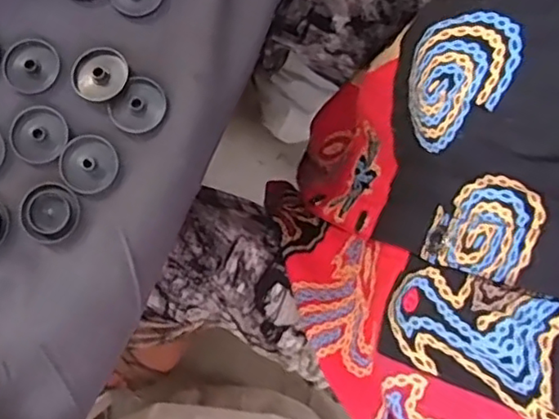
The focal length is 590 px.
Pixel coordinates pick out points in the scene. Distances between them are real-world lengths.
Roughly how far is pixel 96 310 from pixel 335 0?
0.960 feet

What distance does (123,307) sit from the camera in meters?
0.324

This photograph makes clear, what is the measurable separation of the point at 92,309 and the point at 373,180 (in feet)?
0.648

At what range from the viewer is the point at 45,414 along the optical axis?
12.25 inches

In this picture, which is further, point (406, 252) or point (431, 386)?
point (406, 252)

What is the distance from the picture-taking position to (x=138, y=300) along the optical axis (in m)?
0.328

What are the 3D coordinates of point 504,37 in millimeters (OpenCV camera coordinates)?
(93, -76, 279)

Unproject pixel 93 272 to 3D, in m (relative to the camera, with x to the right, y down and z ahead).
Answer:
(-0.104, 0.035, 0.321)

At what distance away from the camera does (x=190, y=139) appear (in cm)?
33.4

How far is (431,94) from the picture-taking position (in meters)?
0.300

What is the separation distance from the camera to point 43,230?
1.037ft

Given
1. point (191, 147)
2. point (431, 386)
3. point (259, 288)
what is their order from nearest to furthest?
point (431, 386) < point (191, 147) < point (259, 288)

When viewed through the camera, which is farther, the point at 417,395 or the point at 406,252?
the point at 406,252

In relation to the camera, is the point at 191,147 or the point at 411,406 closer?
the point at 411,406

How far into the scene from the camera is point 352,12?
1.532 feet

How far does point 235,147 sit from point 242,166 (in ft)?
0.094

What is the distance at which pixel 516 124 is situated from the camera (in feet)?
0.854

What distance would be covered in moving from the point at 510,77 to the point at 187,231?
21.5 centimetres

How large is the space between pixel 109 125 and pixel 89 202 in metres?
0.046

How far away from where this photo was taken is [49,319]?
0.312m

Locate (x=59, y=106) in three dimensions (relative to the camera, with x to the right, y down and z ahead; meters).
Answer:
(-0.129, -0.060, 0.324)

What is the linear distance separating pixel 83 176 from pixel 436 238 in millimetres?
185

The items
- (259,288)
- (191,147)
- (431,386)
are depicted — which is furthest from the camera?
(259,288)
